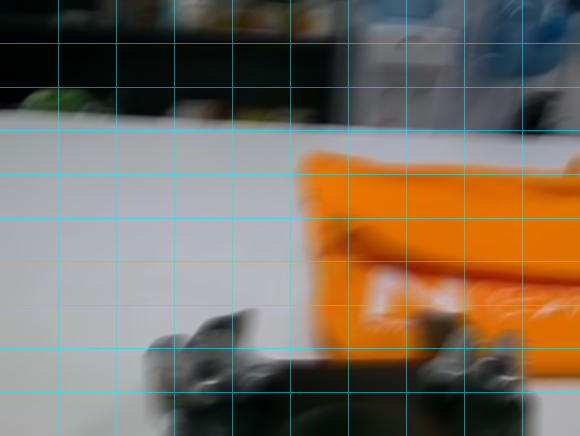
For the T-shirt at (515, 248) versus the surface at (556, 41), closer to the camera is the T-shirt at (515, 248).
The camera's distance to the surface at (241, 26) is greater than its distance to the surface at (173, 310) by 1.34 meters.
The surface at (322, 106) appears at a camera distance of 1.83 meters.
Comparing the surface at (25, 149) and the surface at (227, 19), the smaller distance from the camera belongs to the surface at (25, 149).
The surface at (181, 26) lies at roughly 1.62 meters from the camera.
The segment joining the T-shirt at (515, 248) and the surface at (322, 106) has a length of 1.56 meters.
